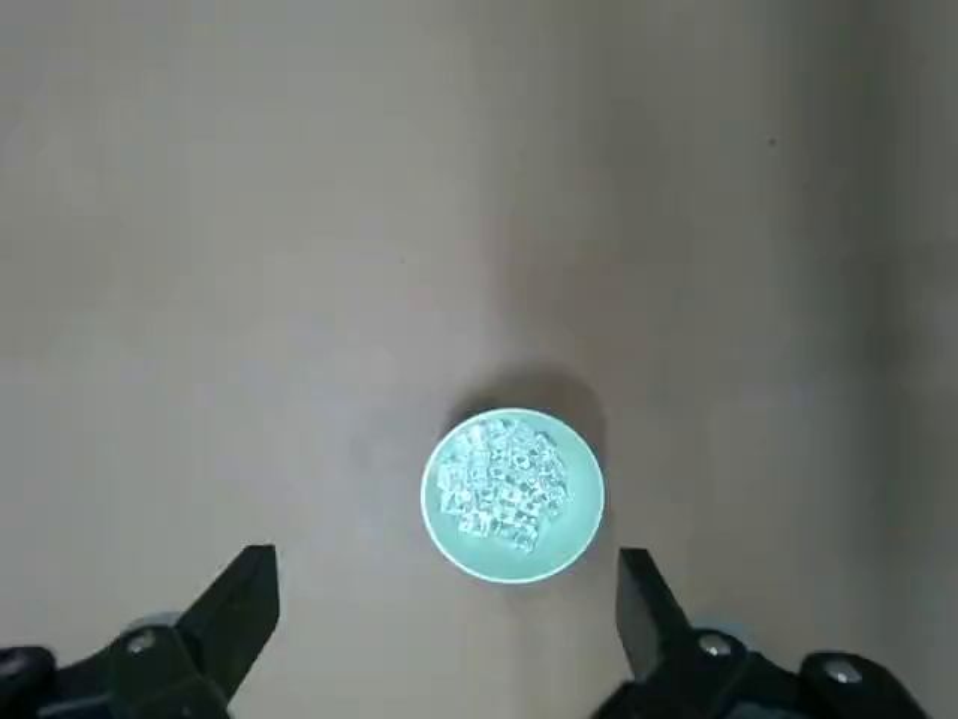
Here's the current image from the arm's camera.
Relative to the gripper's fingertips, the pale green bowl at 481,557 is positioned 0.3 cm to the right, 13.4 cm down and 28.2 cm forward.
